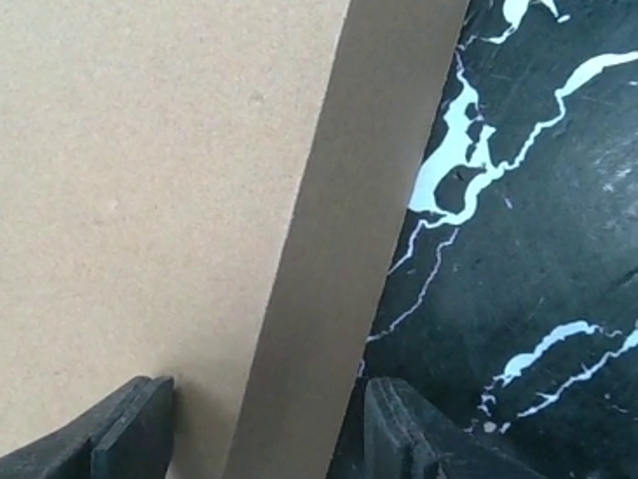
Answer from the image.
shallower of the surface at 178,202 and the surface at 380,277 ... surface at 178,202
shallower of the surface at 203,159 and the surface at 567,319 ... surface at 203,159
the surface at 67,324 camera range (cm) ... 15.9
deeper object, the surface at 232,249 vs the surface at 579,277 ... surface at 579,277
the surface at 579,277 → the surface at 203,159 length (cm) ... 9.4
